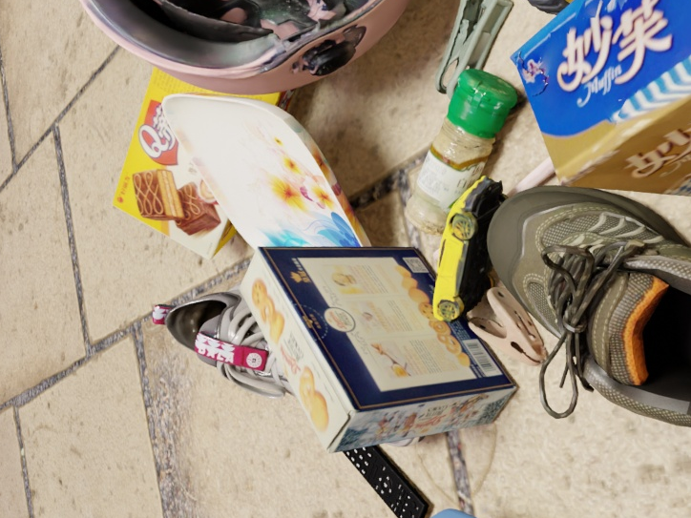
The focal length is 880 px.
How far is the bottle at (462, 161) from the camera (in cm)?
59.5
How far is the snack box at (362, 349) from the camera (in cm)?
59.3
